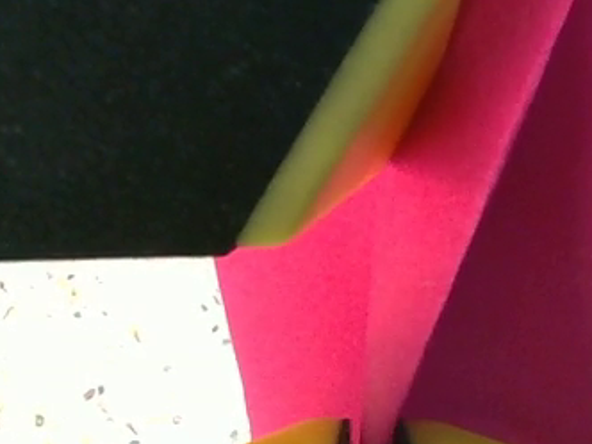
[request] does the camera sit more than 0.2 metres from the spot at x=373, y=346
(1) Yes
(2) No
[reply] (2)
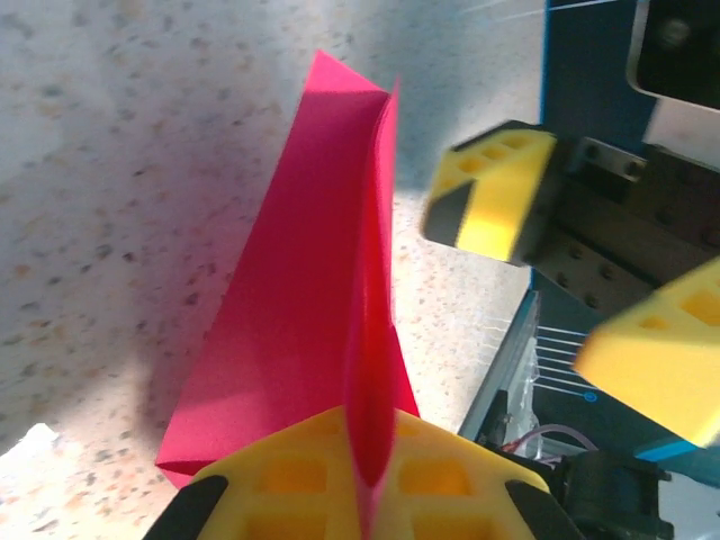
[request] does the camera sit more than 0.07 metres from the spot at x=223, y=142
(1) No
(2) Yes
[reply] (2)
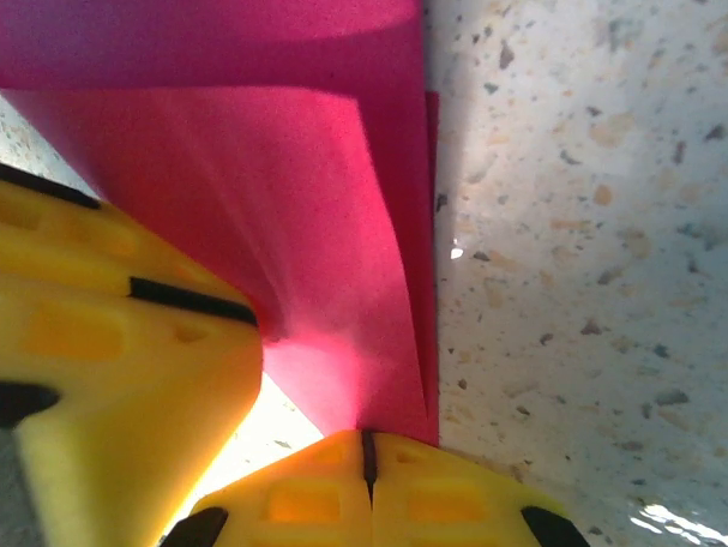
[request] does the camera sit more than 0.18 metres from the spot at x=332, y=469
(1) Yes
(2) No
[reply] (2)
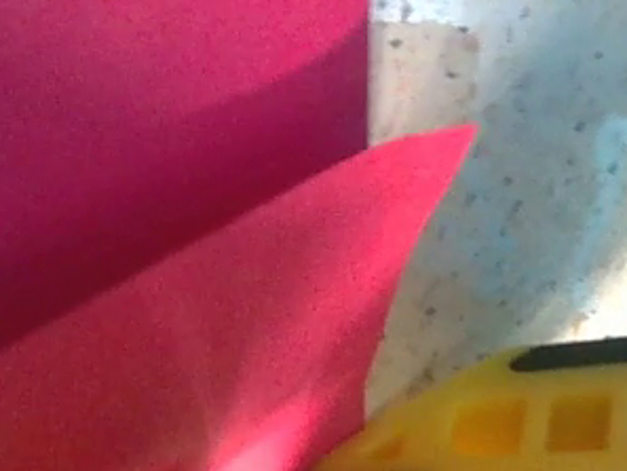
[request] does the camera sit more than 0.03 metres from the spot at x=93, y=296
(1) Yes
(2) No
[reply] (1)
